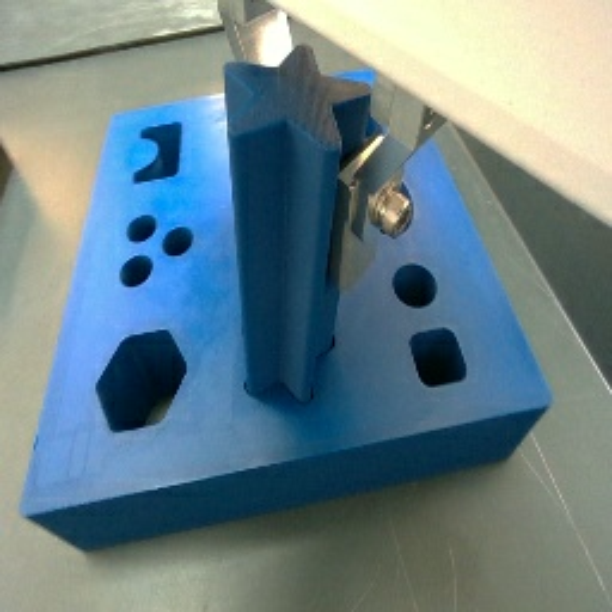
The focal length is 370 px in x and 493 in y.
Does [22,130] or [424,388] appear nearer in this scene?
[424,388]

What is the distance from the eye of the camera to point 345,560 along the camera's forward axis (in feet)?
0.593

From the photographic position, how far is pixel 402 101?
96 mm

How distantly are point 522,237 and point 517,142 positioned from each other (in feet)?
0.786

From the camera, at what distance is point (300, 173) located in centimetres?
10.3

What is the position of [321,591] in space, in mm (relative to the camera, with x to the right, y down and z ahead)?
(11, 102, 175)

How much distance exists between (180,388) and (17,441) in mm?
126

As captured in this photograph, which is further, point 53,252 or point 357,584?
point 53,252

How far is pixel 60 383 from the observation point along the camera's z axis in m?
0.178

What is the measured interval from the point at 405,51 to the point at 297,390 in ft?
0.373

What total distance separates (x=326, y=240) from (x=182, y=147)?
18.7 cm

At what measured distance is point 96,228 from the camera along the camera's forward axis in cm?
22.8

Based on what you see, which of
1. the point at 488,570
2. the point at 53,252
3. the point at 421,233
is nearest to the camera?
the point at 488,570

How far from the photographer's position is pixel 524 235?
0.267 m

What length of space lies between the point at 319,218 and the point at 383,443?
0.286 ft

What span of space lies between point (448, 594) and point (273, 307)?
13.2cm

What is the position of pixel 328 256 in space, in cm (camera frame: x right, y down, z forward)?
(1.0, -1.3, 12.7)

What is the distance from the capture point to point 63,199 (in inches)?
12.73

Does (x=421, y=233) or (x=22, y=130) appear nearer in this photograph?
(x=421, y=233)

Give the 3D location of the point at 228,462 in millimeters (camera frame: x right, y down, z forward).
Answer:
(-30, 49, 157)

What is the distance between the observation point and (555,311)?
239 millimetres

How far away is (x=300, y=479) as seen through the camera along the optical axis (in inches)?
6.70

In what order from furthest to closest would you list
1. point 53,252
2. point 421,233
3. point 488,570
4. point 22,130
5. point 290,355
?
point 22,130, point 53,252, point 421,233, point 488,570, point 290,355
